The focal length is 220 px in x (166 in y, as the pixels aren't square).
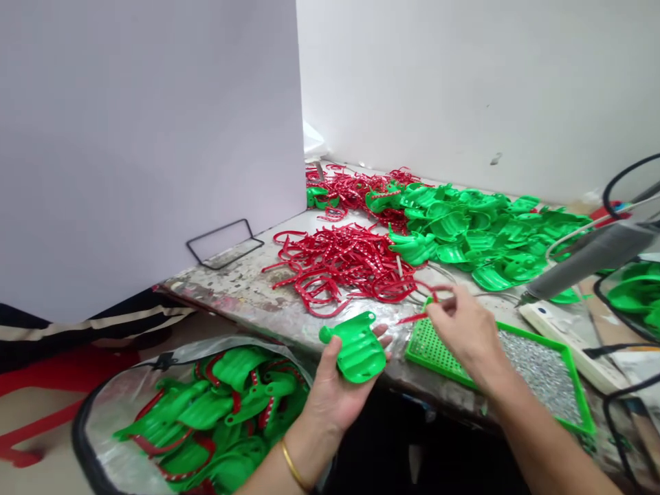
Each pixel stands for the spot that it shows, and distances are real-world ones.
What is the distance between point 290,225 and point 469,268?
532 millimetres

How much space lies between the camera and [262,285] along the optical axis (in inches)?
18.94

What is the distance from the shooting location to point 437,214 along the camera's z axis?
23.83 inches

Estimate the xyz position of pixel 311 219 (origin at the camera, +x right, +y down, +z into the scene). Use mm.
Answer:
(-55, -123, 723)

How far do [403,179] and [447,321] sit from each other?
1.035 metres

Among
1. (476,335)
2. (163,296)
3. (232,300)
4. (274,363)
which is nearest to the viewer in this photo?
(476,335)

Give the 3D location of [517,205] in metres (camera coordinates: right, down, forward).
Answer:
(0.718, -0.216, 0.743)

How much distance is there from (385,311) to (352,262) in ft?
0.512

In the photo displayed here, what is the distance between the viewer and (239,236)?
585 millimetres

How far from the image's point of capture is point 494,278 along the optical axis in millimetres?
478

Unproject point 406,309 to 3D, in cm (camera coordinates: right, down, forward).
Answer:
(15.9, 16.8, 42.8)

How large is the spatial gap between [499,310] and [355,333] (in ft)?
1.117

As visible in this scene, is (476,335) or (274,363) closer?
(476,335)

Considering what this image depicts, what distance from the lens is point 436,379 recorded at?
32.2 cm

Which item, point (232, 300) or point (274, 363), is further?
point (274, 363)

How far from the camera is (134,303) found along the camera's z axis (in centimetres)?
62.0

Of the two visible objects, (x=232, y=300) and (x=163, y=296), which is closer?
(x=232, y=300)

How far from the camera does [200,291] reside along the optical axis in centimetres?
47.3

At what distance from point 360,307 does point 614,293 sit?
0.643m

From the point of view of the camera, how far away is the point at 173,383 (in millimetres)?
499

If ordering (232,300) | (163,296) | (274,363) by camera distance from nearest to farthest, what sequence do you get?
1. (232,300)
2. (274,363)
3. (163,296)

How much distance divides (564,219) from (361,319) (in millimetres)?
964

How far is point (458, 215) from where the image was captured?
58.2cm
